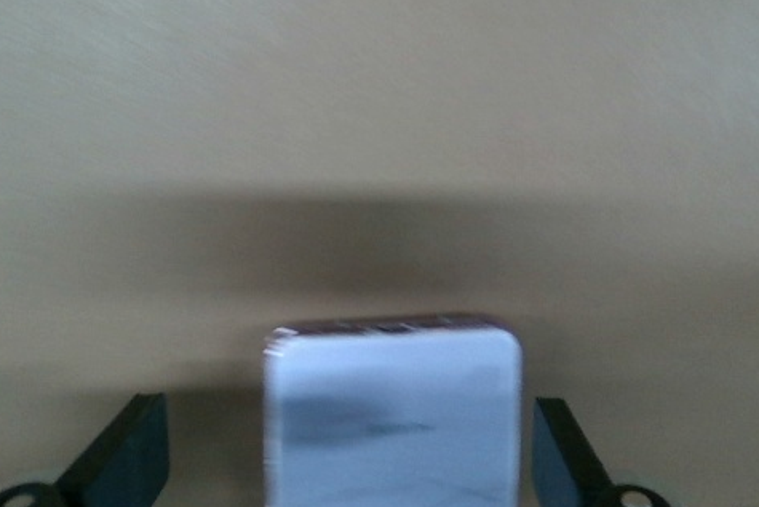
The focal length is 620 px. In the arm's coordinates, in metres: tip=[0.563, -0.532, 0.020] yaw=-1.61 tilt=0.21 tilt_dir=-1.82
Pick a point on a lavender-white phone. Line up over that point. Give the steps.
Lavender-white phone: pixel (392, 439)
Where the gripper would land: (351, 410)
Offset right in the image ≈ 0.009 m
Offset up in the image ≈ -0.004 m
Image right, in the arm's axes = (cos(yaw), sin(yaw)) = (cos(-1.61), sin(-1.61)) = (-0.039, -0.999)
Image up, in the arm's axes = (-sin(yaw), cos(yaw)) = (0.999, -0.039)
Move = offset right · image right + offset up · image up = 0.009 · (-0.039, -0.999) + (-0.004) · (0.999, -0.039) = (-0.004, -0.009) m
Target = tip + move = (0.563, -0.532) + (-0.004, -0.009) = (0.559, -0.541) m
Length of the move = √((-0.004)² + (-0.009)²) = 0.010 m
Lined up before the move (within 0.02 m)? 0.010 < 0.02, so yes
